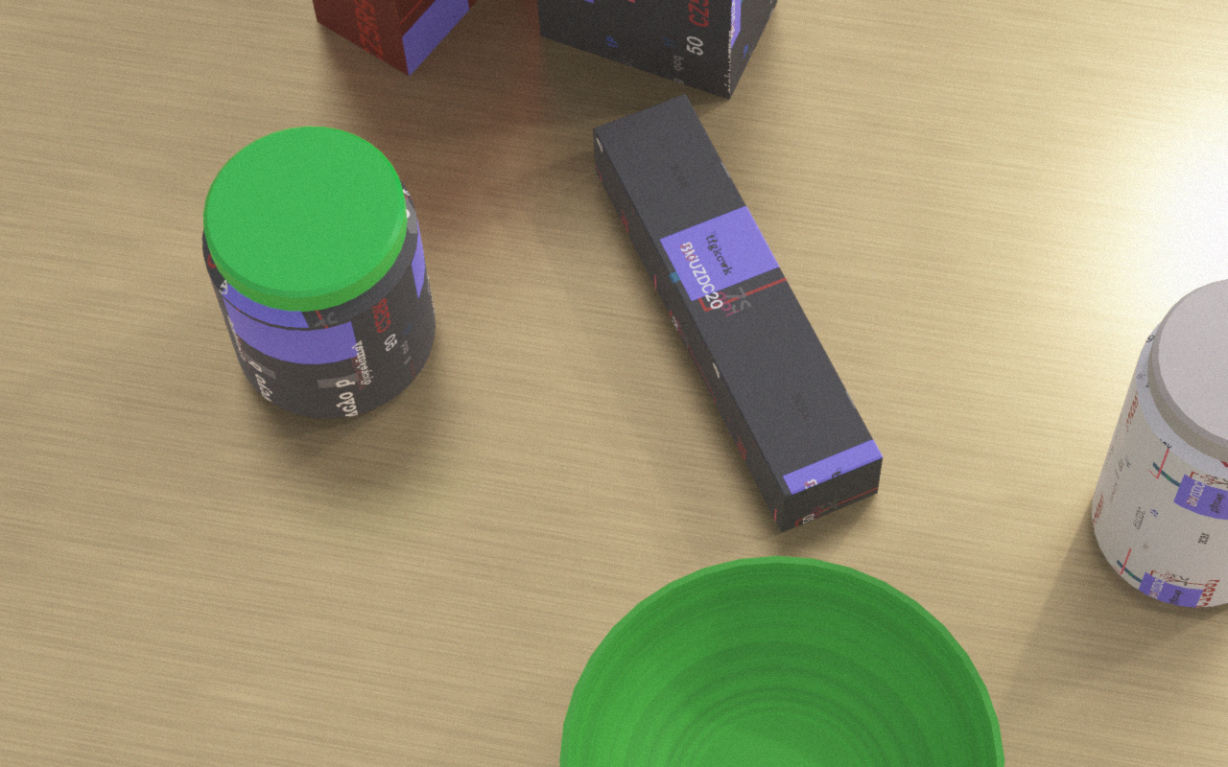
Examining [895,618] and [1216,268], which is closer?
[895,618]

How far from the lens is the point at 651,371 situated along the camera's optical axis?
43.02 inches

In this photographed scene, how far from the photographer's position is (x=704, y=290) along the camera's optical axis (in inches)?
42.09

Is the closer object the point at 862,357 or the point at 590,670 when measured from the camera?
the point at 590,670

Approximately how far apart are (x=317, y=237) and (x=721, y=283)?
179mm

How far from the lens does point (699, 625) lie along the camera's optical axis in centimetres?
100.6

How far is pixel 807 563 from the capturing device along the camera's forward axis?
99.2cm

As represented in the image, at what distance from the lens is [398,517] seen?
1.063 metres

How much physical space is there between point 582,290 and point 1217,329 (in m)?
0.302

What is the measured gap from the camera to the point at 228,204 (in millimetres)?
1013

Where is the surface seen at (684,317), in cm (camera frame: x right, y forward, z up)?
(3.0, 107.6, 2.8)

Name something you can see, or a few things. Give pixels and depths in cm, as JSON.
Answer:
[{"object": "box", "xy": [736, 313], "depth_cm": 106.3}]

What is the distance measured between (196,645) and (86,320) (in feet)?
0.551

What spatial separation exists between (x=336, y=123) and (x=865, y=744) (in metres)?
0.385

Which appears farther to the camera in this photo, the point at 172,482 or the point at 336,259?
the point at 172,482

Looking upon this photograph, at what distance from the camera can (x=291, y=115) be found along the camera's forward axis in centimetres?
116.2

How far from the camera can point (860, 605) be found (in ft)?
3.275

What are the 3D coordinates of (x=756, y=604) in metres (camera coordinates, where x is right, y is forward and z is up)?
(0.058, 1.007, -0.089)
